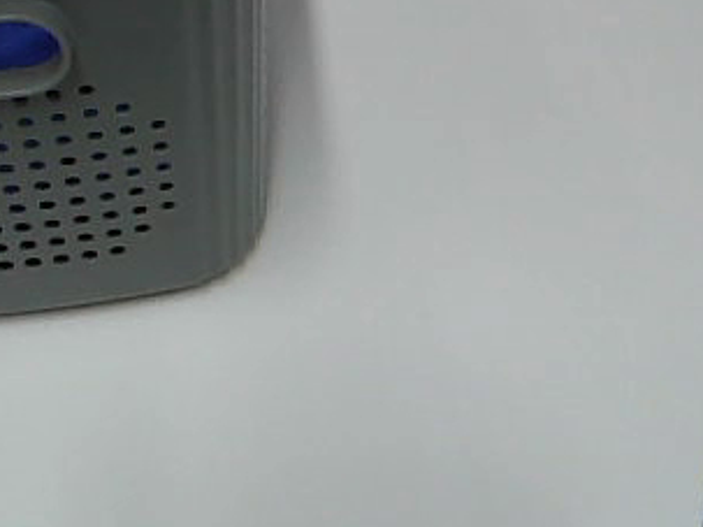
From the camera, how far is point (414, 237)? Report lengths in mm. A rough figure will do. The camera sees point (414, 237) at a depth of 463 mm.
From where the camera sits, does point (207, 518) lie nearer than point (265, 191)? yes
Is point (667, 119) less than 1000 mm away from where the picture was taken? yes
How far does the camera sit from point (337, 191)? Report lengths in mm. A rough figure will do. Point (337, 191) has a depth from the camera of 478 mm.
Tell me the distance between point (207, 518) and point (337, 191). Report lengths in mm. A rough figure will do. Straight-line distance, point (207, 518) to point (337, 191): 156 mm.
